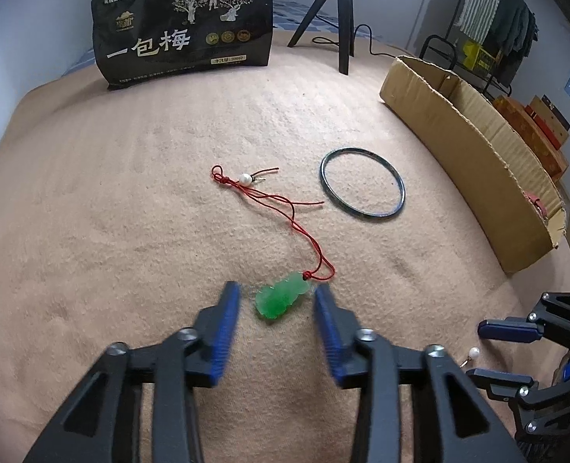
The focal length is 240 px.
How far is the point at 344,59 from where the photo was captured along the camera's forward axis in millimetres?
290

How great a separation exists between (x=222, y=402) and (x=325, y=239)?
10.9 centimetres

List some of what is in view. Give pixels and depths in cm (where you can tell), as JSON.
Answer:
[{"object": "red cord", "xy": [274, 200]}, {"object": "tripod", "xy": [344, 27], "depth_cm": 25.7}, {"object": "black printed bag", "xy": [184, 32], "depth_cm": 20.0}, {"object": "green jade pendant", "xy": [282, 296], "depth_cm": 12.3}, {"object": "dark bangle", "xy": [362, 187]}]

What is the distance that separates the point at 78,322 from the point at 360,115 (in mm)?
297

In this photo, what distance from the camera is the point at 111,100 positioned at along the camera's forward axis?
0.202m

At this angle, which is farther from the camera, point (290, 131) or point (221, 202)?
point (290, 131)

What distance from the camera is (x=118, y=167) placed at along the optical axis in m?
0.153

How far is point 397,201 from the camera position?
0.168 metres

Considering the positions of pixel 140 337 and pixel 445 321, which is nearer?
pixel 140 337

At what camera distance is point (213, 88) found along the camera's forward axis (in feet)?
0.726

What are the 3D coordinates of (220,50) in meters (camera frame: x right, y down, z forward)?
(-0.079, -0.228, 0.231)

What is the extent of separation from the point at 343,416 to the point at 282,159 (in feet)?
0.566

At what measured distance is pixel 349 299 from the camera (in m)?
0.128

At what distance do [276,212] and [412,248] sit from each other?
0.315ft

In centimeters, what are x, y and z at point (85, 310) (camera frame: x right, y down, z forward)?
(-11.7, 4.8, 10.0)

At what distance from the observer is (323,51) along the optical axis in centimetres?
33.9

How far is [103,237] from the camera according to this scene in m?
0.124

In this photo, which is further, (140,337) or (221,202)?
(221,202)
